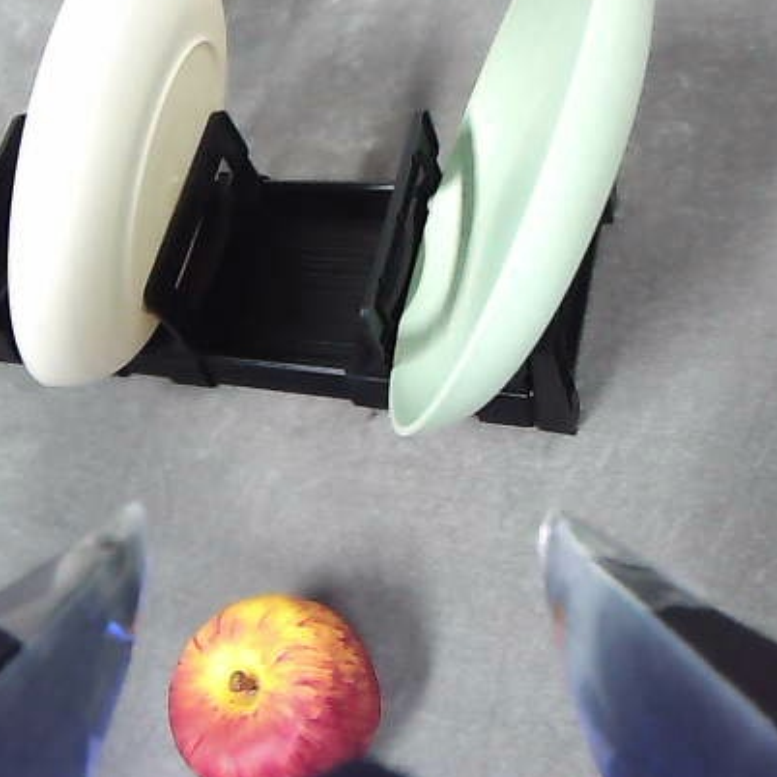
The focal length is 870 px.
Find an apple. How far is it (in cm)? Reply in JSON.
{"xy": [277, 696], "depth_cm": 29.4}
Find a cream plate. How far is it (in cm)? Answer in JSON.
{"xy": [111, 147], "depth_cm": 29.5}
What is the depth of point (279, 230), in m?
0.46
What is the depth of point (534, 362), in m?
0.32
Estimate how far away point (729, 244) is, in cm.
37.6
